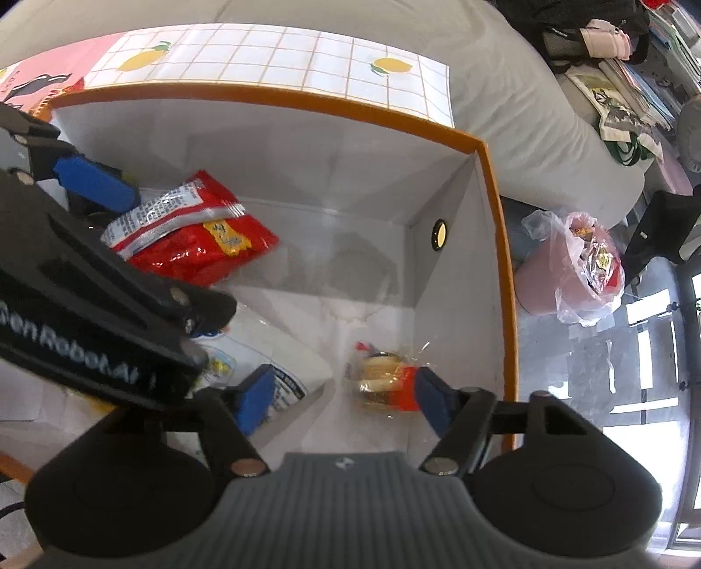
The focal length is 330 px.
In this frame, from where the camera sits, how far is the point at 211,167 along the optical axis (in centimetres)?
20.9

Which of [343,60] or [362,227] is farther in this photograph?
[343,60]

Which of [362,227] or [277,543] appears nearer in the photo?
[277,543]

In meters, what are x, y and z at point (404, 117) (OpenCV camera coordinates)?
(0.033, -0.099, 0.162)

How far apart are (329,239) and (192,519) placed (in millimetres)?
230

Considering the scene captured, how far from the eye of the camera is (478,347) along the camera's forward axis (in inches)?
6.25

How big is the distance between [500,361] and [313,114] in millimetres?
162

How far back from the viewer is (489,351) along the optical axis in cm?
15.0

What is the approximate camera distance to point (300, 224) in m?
0.253

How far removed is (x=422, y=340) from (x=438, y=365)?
1.26 inches

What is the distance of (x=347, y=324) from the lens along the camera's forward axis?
239mm

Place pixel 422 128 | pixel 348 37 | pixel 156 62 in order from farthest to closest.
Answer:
pixel 348 37 → pixel 156 62 → pixel 422 128

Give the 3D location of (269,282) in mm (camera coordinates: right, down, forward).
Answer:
(-55, -9, 235)

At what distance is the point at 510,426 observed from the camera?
0.080m

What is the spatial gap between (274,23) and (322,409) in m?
0.508

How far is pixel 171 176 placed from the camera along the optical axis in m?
0.216

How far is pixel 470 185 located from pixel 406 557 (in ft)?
0.631

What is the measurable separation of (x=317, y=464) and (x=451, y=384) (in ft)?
0.464

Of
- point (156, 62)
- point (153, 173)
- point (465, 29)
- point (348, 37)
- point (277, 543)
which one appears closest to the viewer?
point (277, 543)

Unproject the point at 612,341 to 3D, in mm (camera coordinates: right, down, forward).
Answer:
(1007, 174, 929)

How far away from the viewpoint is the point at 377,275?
25.4 cm

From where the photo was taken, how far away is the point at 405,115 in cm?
16.1

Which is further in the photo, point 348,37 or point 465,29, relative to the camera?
point 465,29
